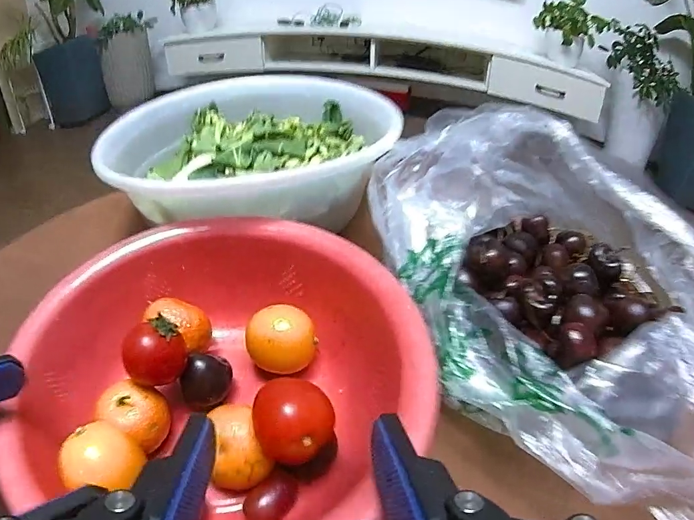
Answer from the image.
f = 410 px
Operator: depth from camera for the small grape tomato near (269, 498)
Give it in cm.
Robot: 16.1 cm
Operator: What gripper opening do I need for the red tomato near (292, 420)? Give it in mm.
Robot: 32 mm
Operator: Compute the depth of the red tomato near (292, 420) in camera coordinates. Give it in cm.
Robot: 14.7 cm
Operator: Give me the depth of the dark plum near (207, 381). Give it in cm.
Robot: 19.5 cm
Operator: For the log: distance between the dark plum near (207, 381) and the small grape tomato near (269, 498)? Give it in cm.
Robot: 6.4 cm
